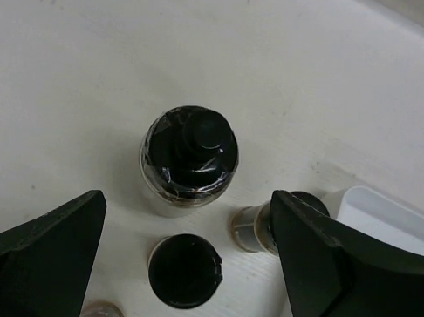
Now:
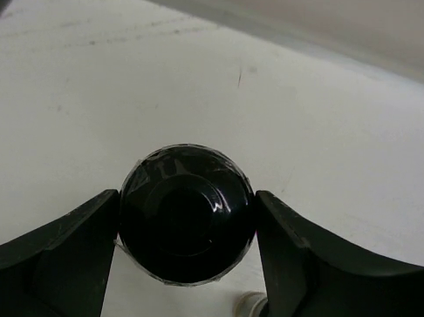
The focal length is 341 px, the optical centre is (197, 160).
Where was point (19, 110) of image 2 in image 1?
out of view
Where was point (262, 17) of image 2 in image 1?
out of view
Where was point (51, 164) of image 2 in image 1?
[43, 61]
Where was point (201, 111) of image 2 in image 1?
[207, 25]
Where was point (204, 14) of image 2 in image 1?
out of view
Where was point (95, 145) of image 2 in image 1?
[92, 46]
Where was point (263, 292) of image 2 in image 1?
[258, 208]
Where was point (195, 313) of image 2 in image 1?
[191, 223]
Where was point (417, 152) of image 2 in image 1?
[415, 91]
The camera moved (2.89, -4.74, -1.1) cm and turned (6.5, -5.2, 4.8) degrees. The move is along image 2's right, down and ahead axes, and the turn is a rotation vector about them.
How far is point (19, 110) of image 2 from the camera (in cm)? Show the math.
Match in image 1: out of view, so can't triangulate
Depth: about 35.9 cm
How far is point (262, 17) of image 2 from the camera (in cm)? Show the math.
Match in image 1: out of view, so can't triangulate
Depth: about 41.9 cm
